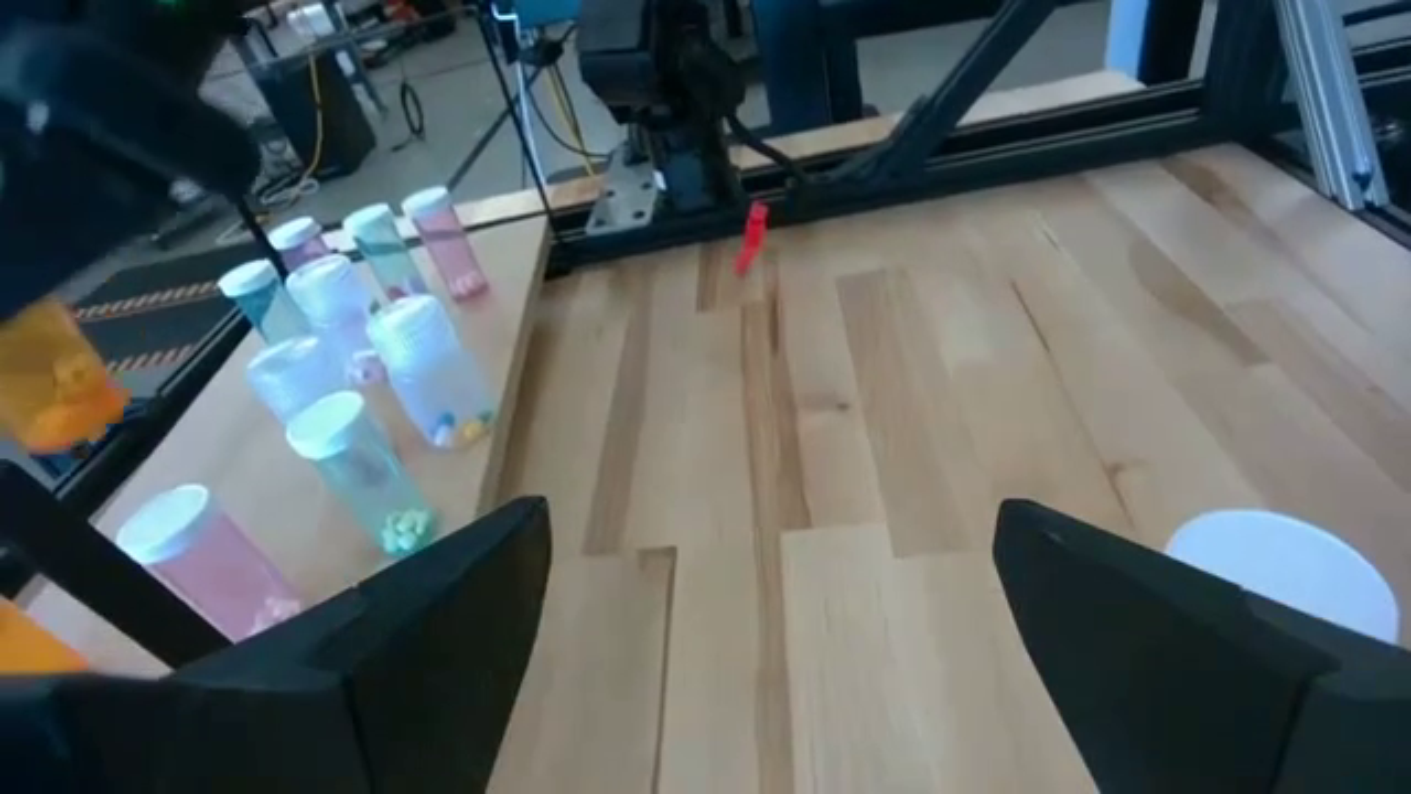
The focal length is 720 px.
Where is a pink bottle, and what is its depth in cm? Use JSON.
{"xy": [428, 208], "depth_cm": 39.6}
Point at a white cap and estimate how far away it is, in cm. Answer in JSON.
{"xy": [320, 431], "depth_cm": 23.6}
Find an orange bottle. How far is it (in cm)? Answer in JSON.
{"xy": [60, 395], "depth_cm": 42.8}
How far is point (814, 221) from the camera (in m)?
0.505
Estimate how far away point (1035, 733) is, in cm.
21.5
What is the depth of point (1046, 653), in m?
0.093
